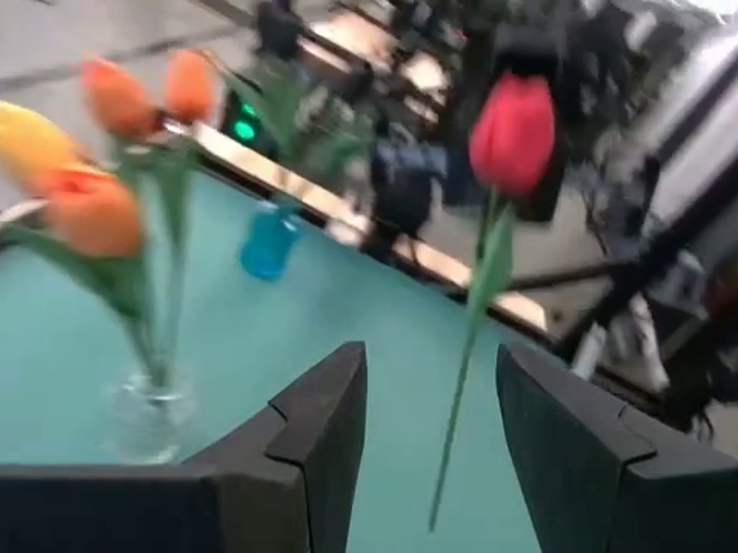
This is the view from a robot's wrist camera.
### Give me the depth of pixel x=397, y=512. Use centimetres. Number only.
49.8

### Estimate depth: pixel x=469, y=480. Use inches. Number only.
22.2

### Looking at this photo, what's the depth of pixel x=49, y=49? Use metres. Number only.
2.642

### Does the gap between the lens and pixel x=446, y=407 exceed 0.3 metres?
yes

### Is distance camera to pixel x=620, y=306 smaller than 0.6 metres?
no

